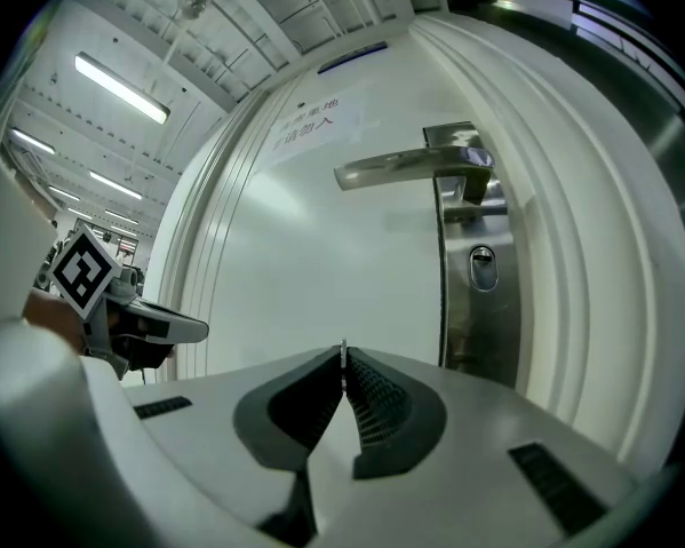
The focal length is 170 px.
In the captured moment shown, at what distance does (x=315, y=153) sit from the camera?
28.3 centimetres

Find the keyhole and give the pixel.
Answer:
(479, 267)

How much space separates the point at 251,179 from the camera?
0.385 metres

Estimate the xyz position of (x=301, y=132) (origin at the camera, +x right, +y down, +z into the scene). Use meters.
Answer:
(-0.099, -0.334, 0.332)

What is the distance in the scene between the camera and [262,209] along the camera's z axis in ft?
1.035

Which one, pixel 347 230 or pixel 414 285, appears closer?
pixel 414 285

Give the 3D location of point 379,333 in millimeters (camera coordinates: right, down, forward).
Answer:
(37, 60, 168)

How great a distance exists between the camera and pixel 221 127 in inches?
34.56

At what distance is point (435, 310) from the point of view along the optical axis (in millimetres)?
149

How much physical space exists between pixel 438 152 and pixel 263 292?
0.913ft

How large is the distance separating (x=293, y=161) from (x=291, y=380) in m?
0.375

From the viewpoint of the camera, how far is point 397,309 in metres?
0.165

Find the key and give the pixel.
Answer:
(343, 350)

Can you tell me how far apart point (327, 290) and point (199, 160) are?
51.59 inches

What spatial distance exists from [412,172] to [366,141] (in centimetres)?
17.2

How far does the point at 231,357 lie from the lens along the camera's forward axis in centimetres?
27.0

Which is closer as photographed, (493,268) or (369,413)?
(369,413)

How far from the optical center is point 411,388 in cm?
6.3

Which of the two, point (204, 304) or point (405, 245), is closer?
point (405, 245)
